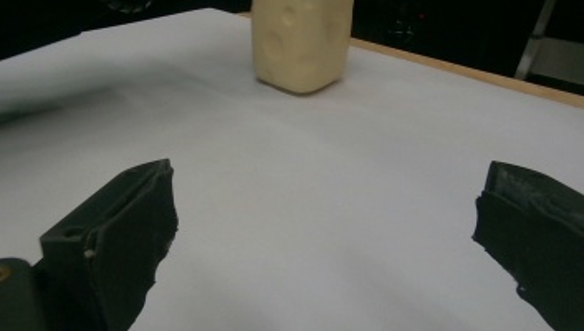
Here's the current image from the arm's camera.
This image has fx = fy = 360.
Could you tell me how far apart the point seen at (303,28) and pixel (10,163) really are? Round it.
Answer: 10 inches
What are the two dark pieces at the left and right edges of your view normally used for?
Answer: Gripping and holding objects.
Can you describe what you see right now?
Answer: A cream-coloured, square-sided object with rounded corners stands on a white surface, with the two dark jaws of my gripper open in front of it.
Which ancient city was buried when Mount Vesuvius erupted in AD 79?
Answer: Pompeii.
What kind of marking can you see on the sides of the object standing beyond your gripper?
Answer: Its sides have rounded dimples, a bit like the holes in cheese.
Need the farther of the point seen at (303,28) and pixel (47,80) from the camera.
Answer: pixel (47,80)
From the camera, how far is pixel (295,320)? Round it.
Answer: 7 inches
